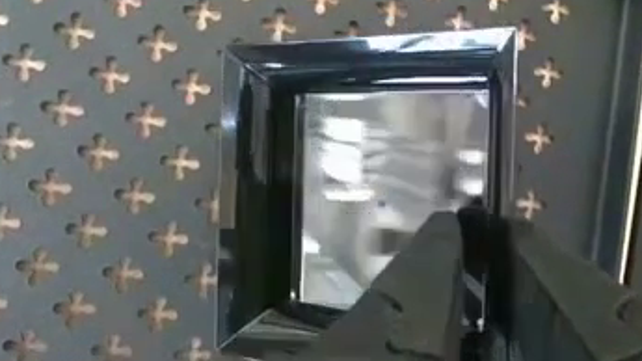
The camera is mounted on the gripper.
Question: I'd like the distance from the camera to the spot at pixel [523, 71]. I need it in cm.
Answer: 13.8 centimetres.

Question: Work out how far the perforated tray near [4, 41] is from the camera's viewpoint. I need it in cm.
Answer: 13.2 centimetres.

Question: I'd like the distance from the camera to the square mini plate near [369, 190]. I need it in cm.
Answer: 12.2 centimetres.

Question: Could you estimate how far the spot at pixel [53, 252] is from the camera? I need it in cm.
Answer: 13.6 centimetres.

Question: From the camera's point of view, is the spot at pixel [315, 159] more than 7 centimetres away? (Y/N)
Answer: Y.

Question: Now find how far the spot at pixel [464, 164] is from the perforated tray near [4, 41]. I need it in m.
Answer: 0.095 metres.

